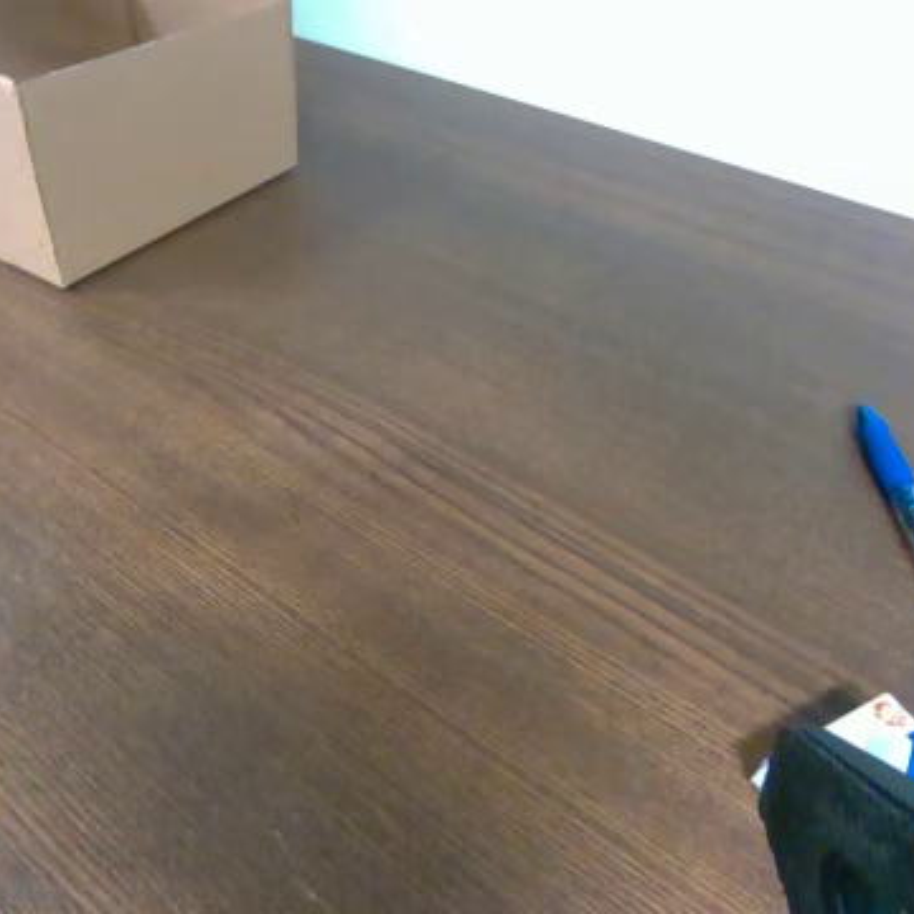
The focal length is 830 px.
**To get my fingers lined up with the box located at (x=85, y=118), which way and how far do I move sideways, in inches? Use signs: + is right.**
-5.5

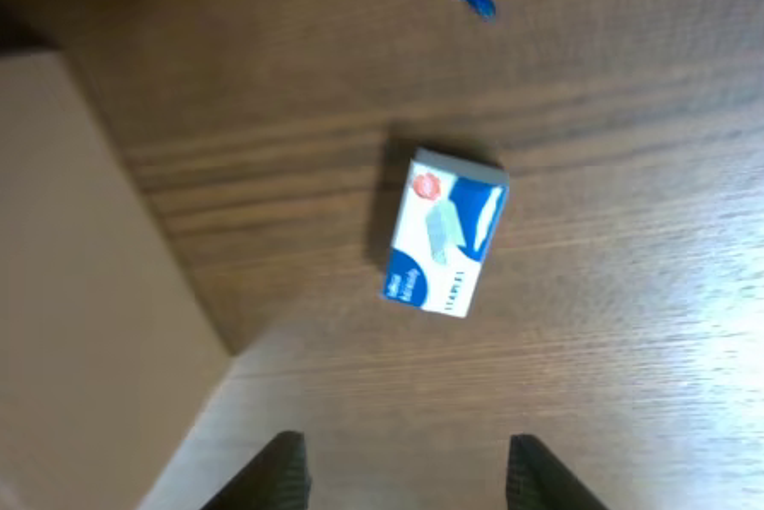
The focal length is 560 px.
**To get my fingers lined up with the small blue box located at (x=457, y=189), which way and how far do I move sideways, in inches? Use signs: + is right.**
0.6

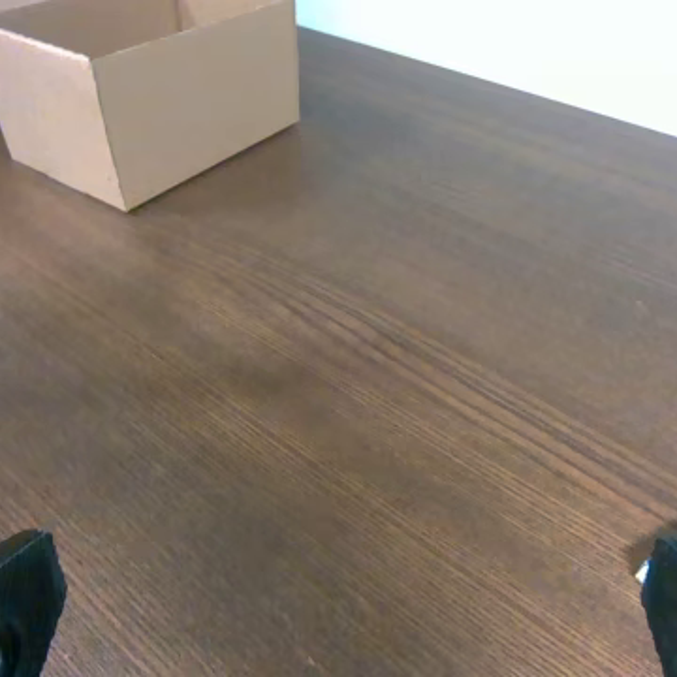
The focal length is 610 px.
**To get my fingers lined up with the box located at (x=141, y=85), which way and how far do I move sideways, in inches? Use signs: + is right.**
-5.5

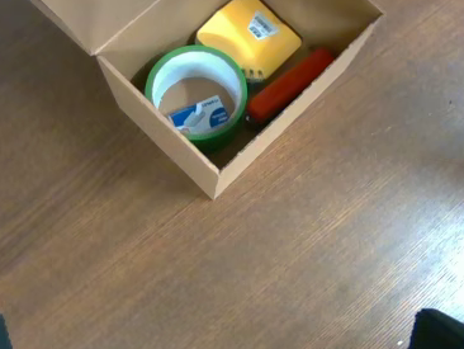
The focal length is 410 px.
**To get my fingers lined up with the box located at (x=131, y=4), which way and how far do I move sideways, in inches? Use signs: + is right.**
-2.6

